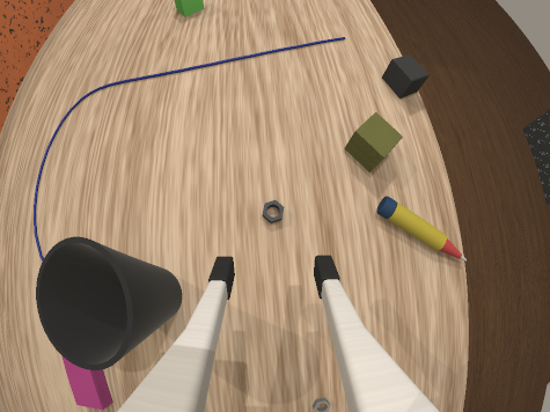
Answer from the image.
1. Along the viewing direction, how far away is the point at [148, 108]?
(a) 14.8 inches
(b) 9.2 inches
(b) 9.2 inches
2. For this image, determine the depth of the block at pixel [88, 387].
(a) 18.4 inches
(b) 8.3 inches
(c) 5.6 inches
(d) 12.4 inches
(c) 5.6 inches
3. Need the closer of the point at [518, 167] and the marker at pixel [417, 227] to the camera.
(a) the point at [518, 167]
(b) the marker at pixel [417, 227]
(b) the marker at pixel [417, 227]
4. Is it the case that the cup at pixel [99, 303] is closer to the camera than the point at [12, 220]?
(a) Yes
(b) No
(a) Yes
5. Depth of the nut at pixel [272, 205] from the viewer?
(a) 5.9 inches
(b) 8.2 inches
(b) 8.2 inches
6. How far away does the cube at pixel [373, 141] sit from the point where this was shot?
(a) 7.8 inches
(b) 4.7 inches
(c) 13.0 inches
(a) 7.8 inches
